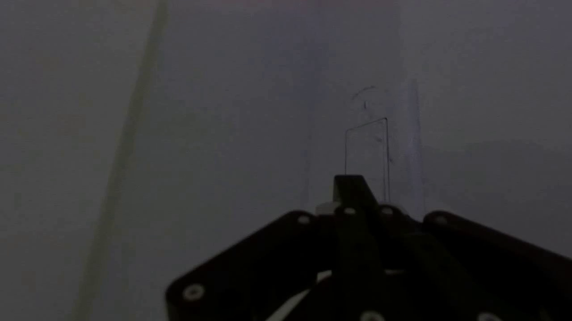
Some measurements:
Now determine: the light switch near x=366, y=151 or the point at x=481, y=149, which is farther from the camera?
light switch near x=366, y=151
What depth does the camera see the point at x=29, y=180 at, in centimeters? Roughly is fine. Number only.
14
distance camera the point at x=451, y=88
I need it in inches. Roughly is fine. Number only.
7
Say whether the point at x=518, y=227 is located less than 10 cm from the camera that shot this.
no
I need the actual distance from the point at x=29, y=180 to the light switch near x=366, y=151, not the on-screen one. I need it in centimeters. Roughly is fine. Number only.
18
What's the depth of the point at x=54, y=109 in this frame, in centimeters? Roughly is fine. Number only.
15
